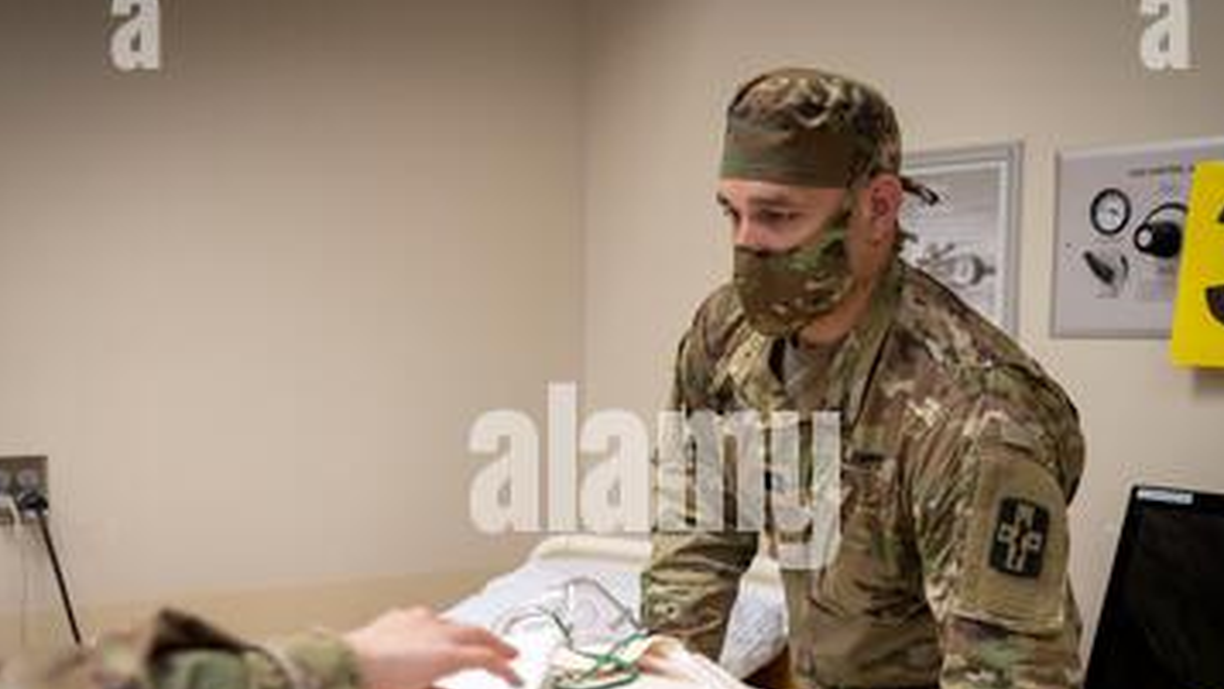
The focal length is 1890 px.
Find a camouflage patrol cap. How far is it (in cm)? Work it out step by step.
Position in the image: (810, 131)
Edge pixels: (728, 121), (900, 142)
Span in pixels = sqrt((900 - 728)**2 + (142 - 121)**2) = 173 px
Actual span ~ 21.2 cm
Depth = focal length * actual span / span in pixels = 1890 * 21.2 / 173 = 231.6 cm
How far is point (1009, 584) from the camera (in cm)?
219.3
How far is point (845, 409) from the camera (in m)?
2.476
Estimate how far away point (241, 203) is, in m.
3.447
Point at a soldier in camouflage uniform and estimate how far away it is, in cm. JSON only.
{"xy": [913, 495], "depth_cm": 235.9}
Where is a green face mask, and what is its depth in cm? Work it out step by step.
Position in the image: (793, 279)
Edge pixels: (745, 310), (845, 248)
Span in pixels = sqrt((845 - 745)**2 + (310 - 248)**2) = 118 px
Actual span ~ 14.7 cm
Depth = focal length * actual span / span in pixels = 1890 * 14.7 / 118 = 235.4 cm
